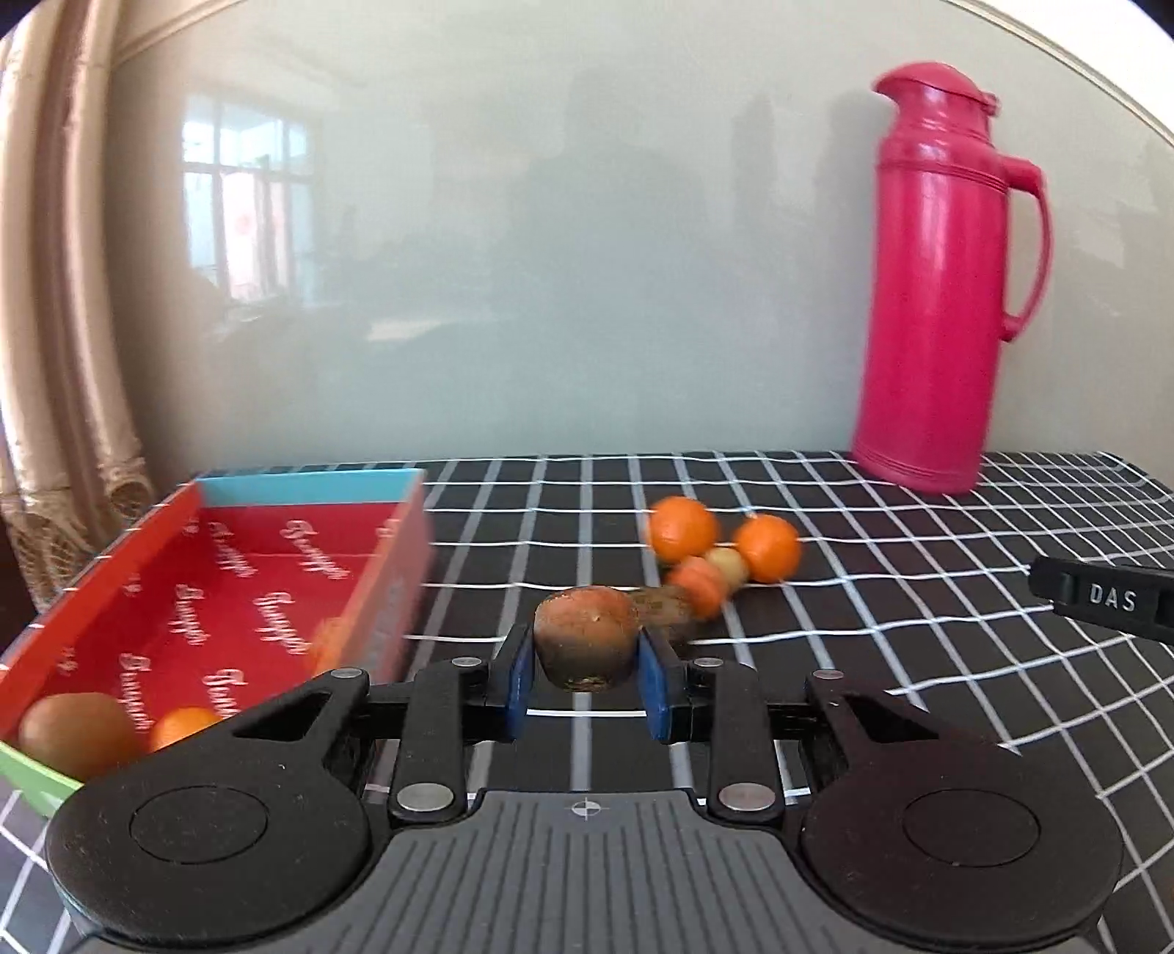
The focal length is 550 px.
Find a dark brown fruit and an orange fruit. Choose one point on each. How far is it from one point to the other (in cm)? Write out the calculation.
Dark brown fruit: at (588, 627), depth ~ 12.9 cm
Orange fruit: at (768, 544), depth ~ 29.4 cm
Gap across the image ~ 10.1 cm
Depth gap = 29.4 - 12.9 = 16.5 cm
Straight-line distance = sqrt(gap across the image**2 + depth gap**2) = sqrt(10.1**2 + 16.5**2) = 19.3 cm
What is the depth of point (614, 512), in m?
0.390
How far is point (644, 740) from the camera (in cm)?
21.0
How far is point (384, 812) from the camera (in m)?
0.060
